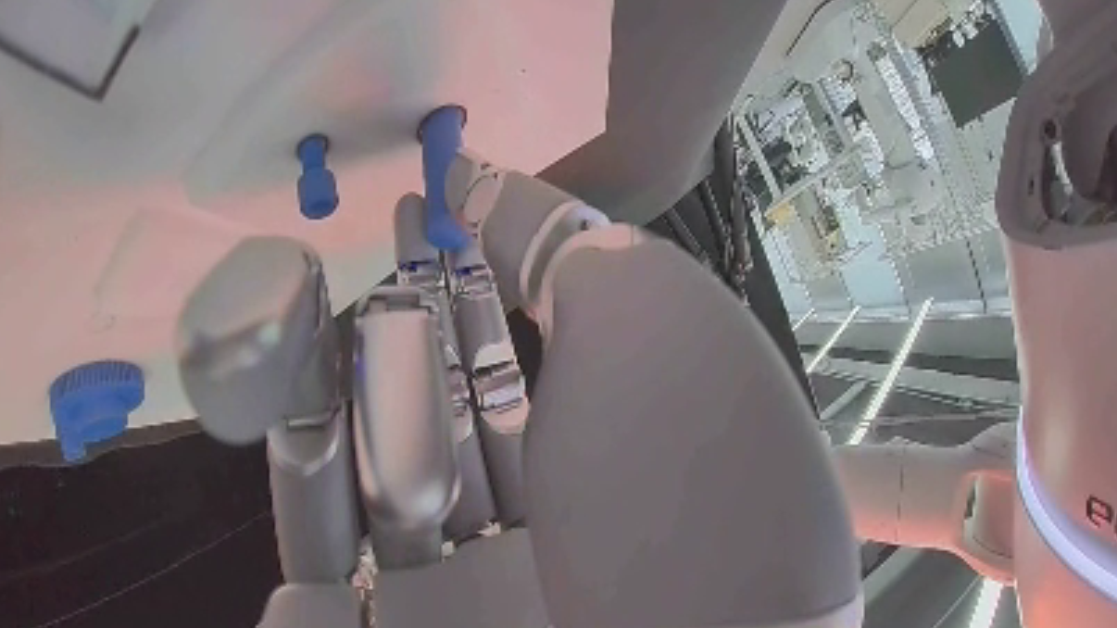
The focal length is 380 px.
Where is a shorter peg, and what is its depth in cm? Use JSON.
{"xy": [315, 173], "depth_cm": 9.9}
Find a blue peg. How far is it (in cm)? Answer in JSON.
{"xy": [434, 148], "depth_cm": 12.6}
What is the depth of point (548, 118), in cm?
18.8
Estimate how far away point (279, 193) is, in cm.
11.3
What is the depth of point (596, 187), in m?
0.333
